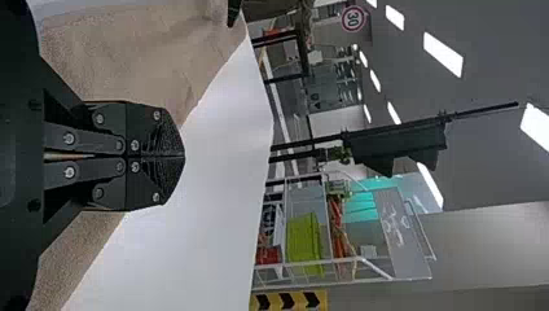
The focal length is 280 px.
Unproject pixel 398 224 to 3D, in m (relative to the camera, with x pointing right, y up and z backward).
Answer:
(0.801, -0.473, -1.878)

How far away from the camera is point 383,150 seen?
223.6 cm

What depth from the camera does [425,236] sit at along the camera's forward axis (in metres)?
2.02

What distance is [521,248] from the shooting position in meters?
1.99

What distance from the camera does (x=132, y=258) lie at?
0.30m

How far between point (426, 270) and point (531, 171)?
210.6 centimetres

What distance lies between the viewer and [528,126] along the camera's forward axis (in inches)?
92.98

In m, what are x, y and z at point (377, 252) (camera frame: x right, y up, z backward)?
(0.792, -0.784, -2.247)

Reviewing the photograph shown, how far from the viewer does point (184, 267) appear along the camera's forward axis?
1.271 ft

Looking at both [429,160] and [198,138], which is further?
[429,160]

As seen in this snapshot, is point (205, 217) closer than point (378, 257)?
Yes

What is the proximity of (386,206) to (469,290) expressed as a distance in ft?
2.52

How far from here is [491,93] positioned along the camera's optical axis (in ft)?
10.24

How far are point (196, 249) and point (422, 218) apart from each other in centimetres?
241.0

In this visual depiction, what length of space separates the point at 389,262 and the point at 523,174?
1996mm

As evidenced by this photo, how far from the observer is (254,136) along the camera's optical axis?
831 mm

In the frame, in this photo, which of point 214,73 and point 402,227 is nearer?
point 214,73

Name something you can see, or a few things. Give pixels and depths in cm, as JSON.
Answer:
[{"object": "towel", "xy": [130, 58], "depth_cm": 31.7}]
